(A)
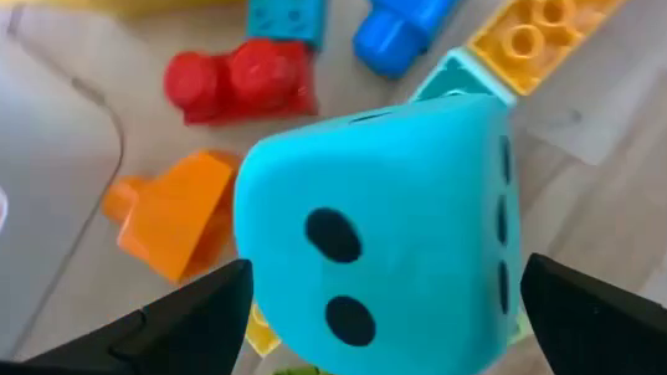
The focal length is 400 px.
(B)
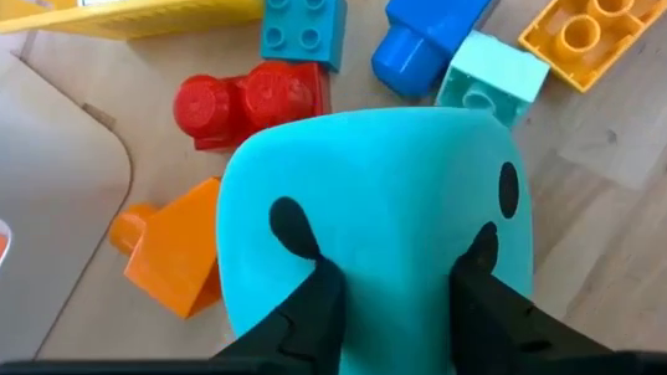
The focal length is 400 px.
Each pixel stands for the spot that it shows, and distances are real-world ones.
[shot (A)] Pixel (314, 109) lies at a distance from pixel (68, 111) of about 118 mm.
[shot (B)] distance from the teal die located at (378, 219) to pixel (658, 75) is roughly 149 mm
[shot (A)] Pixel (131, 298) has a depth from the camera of 234 mm.
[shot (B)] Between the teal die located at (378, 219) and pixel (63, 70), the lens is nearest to the teal die located at (378, 219).
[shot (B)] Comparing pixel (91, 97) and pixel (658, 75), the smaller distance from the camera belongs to pixel (658, 75).
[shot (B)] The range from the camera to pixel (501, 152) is 111 mm.
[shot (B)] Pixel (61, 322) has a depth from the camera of 236 mm.
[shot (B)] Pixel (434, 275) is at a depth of 90 mm.
